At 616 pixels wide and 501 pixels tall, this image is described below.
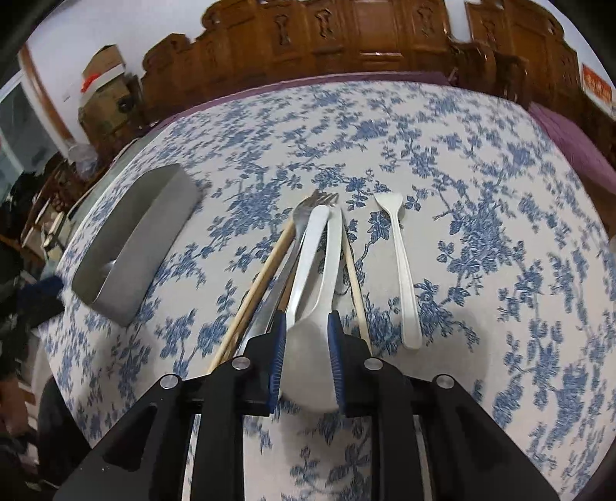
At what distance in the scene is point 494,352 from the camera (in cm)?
11.6

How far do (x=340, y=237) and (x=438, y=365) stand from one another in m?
0.115

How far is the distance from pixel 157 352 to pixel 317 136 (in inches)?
13.02

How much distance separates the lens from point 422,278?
16.1cm

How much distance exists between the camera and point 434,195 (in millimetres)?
201

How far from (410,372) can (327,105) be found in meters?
0.431

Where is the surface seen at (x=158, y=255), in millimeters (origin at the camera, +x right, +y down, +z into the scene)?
(-170, -5, 234)

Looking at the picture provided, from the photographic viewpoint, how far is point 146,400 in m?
0.053

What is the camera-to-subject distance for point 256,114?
426 millimetres

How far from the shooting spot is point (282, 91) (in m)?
0.498

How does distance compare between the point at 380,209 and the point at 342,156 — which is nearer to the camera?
the point at 380,209

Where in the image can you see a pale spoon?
(308, 346)

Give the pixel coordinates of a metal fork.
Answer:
(314,202)

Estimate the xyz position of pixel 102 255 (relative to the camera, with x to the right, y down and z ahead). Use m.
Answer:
(-0.293, -0.006, 0.246)

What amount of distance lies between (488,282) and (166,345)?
0.911ft

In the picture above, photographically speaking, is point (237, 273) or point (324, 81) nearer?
point (237, 273)

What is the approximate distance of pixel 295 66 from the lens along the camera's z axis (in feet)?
3.000

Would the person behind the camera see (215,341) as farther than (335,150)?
No

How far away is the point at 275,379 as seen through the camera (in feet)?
0.247
